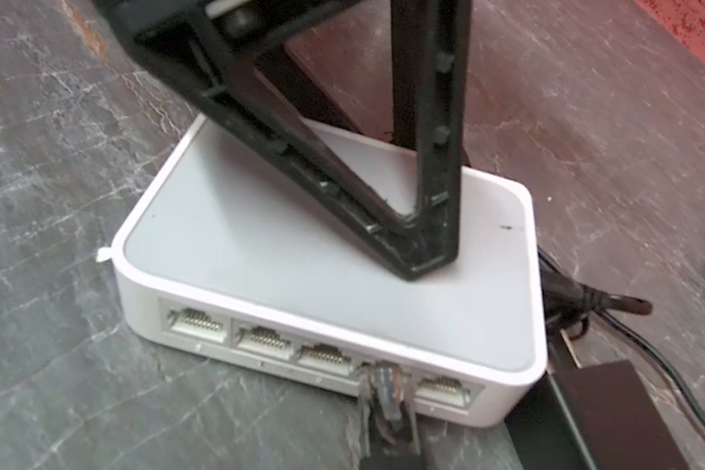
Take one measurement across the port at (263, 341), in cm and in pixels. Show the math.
True size ≈ 1.3 cm
Edge pixels: (238, 335), (294, 349)
Size in the image = sqrt((294 - 238)^2 + (349 - 335)^2) = 58 px
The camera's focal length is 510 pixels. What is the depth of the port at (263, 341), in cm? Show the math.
Depth = focal length * true size / size in the image = 510 * 1.3 / 58 = 11.4 cm
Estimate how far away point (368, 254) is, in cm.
12.8
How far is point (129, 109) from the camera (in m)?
0.168
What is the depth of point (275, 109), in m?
0.100
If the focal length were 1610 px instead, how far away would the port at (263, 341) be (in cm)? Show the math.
Depth = focal length * true size / size in the image = 1610 * 1.3 / 58 = 36.1 cm
